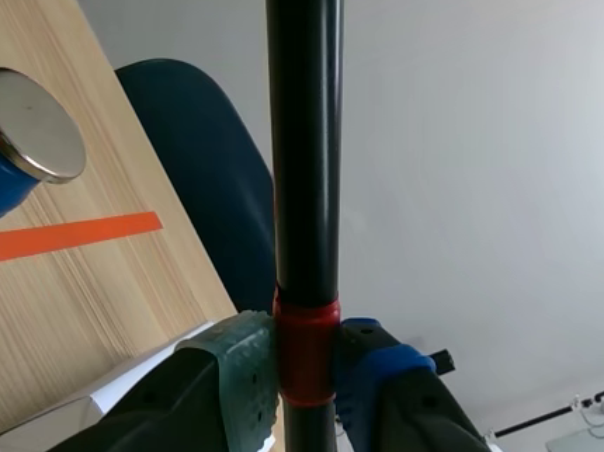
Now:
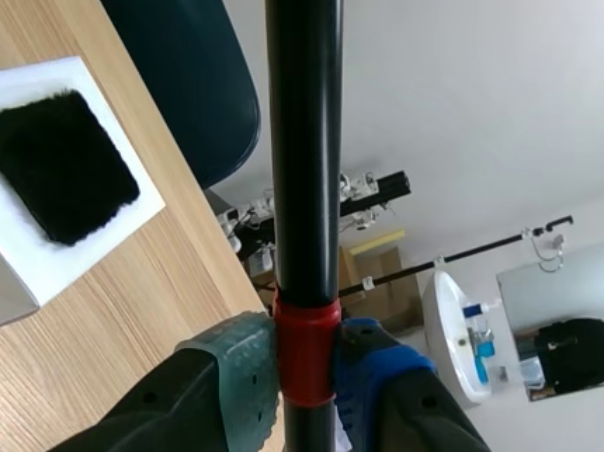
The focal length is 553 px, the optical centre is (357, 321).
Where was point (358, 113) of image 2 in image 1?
[400, 300]
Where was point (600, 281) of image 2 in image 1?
out of view
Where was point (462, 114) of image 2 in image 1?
[497, 295]
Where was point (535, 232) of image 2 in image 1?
[584, 403]
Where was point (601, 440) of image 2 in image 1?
out of view
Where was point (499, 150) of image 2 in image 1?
[535, 325]
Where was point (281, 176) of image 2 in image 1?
on the gripper
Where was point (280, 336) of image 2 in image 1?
on the gripper
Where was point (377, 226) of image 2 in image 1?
hidden
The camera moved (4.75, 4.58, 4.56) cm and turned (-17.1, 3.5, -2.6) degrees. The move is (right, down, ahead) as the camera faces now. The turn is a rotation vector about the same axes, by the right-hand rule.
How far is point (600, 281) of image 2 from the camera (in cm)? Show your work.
Same point in image 1: out of view, so can't triangulate
Estimated depth ≈ 245.6 cm
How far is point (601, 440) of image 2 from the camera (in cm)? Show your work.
Same point in image 1: out of view, so can't triangulate
Estimated depth ≈ 233.8 cm
